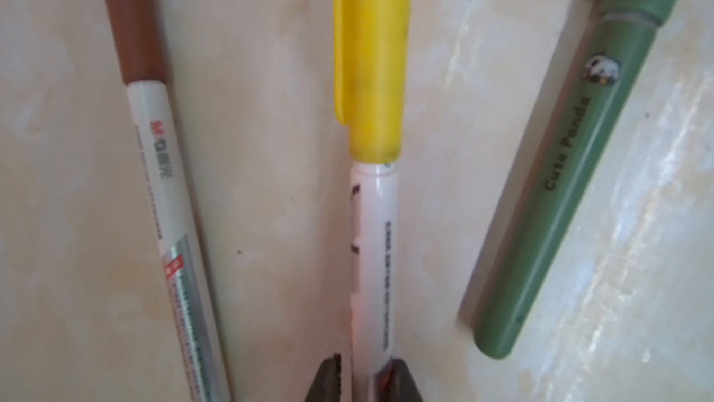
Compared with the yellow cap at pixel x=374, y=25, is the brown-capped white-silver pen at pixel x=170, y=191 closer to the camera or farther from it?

Farther.

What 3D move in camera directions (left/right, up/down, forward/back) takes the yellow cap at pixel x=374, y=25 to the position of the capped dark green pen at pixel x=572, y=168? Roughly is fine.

0.05 metres right, 0.03 metres down, 0.01 metres forward.

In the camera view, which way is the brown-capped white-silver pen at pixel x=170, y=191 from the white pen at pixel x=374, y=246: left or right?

Left.

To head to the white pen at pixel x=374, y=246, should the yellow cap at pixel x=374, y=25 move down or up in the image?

Down.

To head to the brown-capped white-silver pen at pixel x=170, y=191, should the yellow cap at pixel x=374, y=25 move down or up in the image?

Down.

